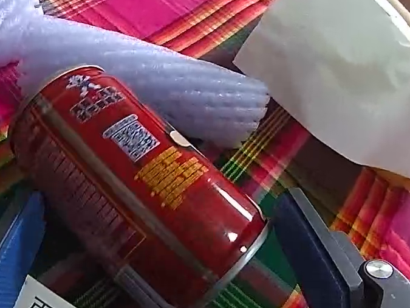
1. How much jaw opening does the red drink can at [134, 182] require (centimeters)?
4.6 cm.
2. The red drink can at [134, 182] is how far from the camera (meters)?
0.105 m.
